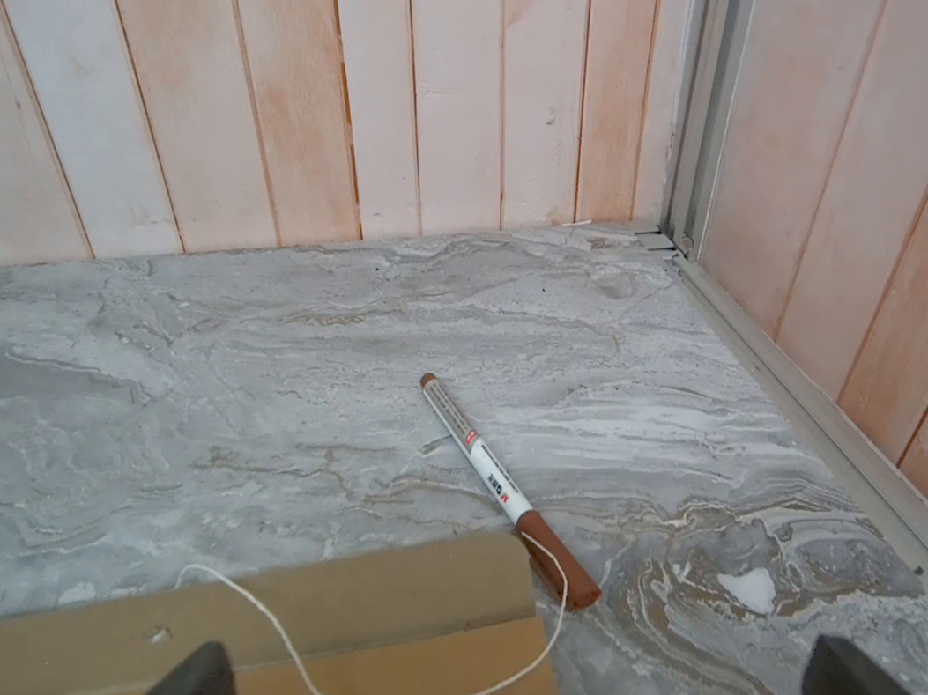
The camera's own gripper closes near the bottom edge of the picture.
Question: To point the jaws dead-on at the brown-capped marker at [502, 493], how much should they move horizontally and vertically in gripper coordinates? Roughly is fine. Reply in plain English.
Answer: The in-plane displacement from the gripper axis to the brown-capped marker at [502, 493] amounts to 1 cm to the left and 8 cm down.

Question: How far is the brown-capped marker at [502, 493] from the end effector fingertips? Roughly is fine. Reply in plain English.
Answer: The brown-capped marker at [502, 493] lies roughly 16 cm from the fingertips.

